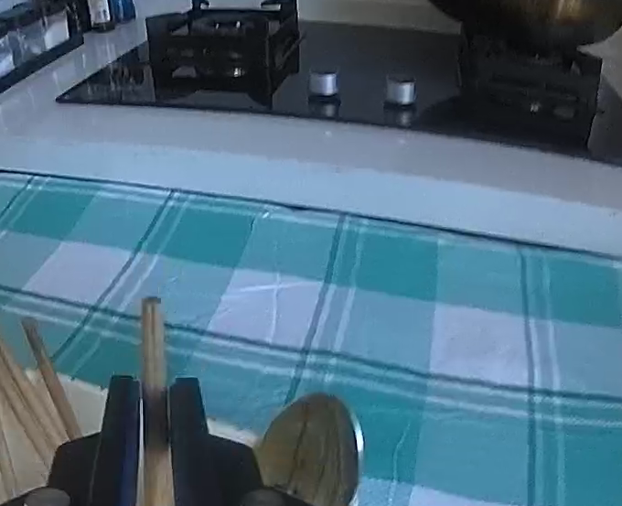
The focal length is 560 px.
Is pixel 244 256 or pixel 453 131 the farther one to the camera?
pixel 453 131

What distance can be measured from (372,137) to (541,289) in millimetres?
224

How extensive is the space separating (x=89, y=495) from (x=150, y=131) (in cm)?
53.6

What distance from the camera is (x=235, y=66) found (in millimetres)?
716

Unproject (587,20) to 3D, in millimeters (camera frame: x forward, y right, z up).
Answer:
(563, 342, 256)

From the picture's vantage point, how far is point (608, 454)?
0.331 metres

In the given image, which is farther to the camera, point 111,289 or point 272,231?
point 272,231

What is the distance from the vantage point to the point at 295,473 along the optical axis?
0.178m

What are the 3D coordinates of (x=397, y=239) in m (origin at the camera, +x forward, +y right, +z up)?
(0.505, 0.079, 0.012)

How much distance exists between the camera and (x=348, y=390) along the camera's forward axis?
1.225 feet

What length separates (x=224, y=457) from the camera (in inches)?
3.78

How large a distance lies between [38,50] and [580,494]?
35.38 inches

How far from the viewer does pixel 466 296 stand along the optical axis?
455mm

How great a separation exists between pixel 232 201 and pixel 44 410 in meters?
0.361

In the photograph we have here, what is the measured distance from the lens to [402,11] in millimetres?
935

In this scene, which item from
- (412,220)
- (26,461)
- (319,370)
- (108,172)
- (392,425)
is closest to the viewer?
(26,461)

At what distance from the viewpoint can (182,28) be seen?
0.737 m

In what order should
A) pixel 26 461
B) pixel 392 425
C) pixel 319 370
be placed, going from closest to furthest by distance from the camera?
pixel 26 461, pixel 392 425, pixel 319 370

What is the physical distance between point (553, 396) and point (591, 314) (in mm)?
103

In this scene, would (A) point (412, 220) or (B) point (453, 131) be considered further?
(B) point (453, 131)

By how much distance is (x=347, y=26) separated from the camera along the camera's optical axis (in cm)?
90.3

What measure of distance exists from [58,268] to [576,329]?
45.0cm

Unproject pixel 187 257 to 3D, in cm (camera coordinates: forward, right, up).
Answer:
(48.1, -10.8, -0.4)
